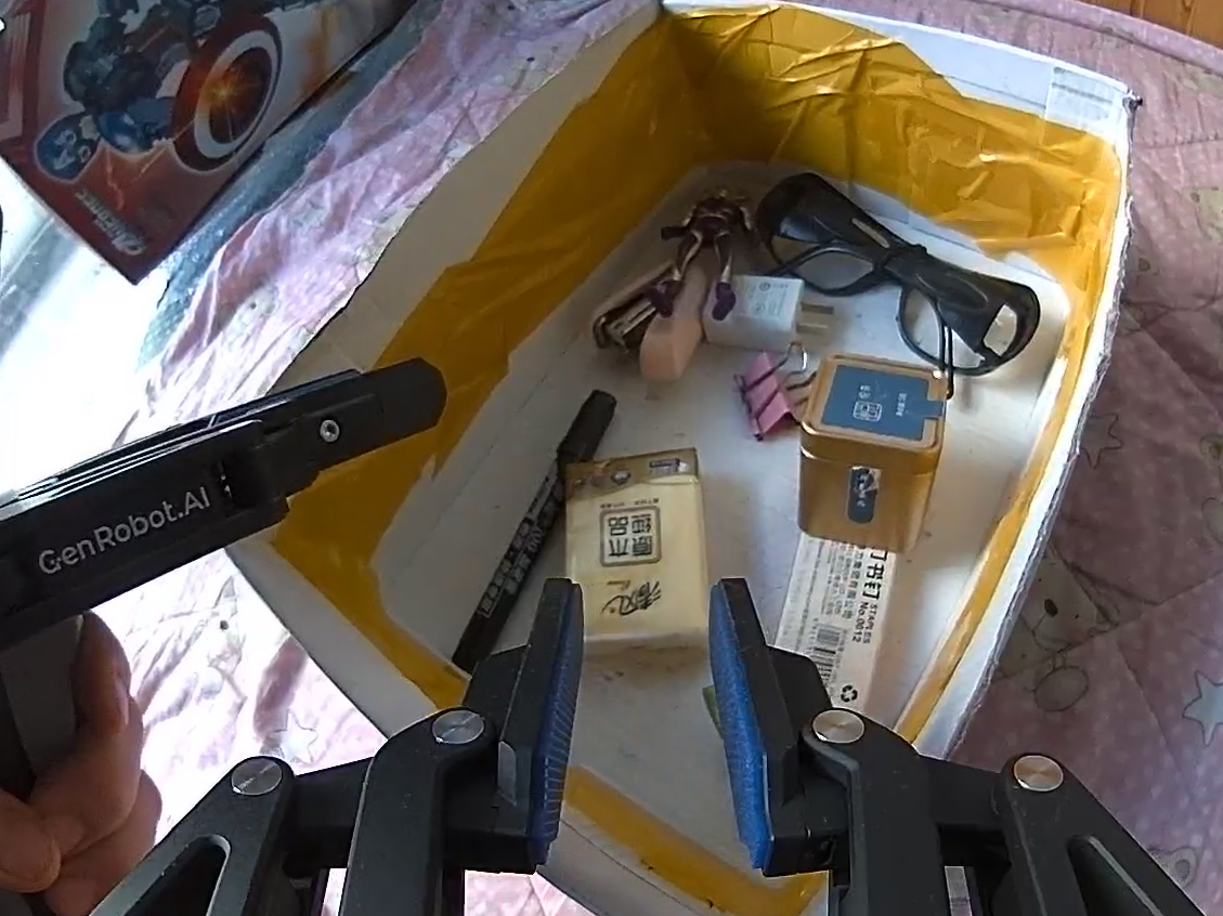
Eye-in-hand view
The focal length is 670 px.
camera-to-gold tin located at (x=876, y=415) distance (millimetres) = 212
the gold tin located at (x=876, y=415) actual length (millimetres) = 68
